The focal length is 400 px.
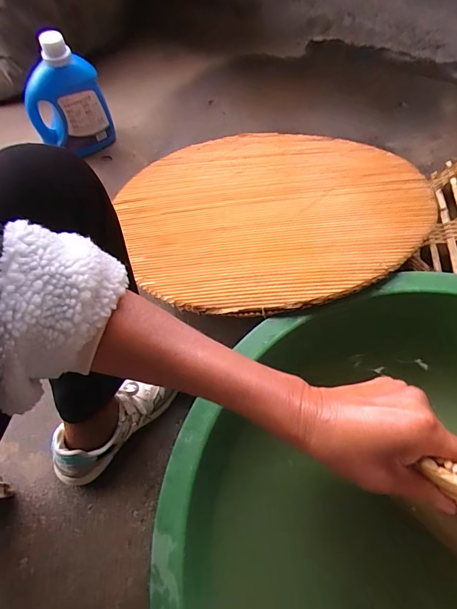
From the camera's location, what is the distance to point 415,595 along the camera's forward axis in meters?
0.590

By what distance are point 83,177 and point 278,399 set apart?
0.286 metres

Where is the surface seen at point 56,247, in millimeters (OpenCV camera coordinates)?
(-119, -40, 279)

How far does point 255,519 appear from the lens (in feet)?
2.211

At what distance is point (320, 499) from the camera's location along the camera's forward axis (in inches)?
25.77

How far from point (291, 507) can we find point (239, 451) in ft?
0.406

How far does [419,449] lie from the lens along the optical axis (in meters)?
0.253

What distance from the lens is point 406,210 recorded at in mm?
734

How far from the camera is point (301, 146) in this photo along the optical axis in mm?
999

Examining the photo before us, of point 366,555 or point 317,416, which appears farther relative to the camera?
point 366,555

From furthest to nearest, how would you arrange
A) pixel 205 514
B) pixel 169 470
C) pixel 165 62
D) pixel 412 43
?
pixel 165 62 → pixel 412 43 → pixel 205 514 → pixel 169 470

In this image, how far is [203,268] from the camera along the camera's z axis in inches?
27.37

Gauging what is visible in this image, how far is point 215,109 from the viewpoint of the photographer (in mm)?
1211

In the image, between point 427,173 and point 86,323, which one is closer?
point 86,323

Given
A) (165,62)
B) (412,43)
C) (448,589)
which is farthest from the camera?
(165,62)

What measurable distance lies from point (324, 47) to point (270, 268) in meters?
1.030

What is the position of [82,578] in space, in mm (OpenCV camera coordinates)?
(-219, 411, 603)

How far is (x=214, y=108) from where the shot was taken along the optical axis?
1210mm

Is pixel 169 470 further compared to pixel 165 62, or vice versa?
pixel 165 62

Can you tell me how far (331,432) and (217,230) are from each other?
21.51 inches

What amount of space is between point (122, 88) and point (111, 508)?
46.46 inches

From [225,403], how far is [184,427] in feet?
0.849

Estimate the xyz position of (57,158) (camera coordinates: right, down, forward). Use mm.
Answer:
(-161, -137, 378)
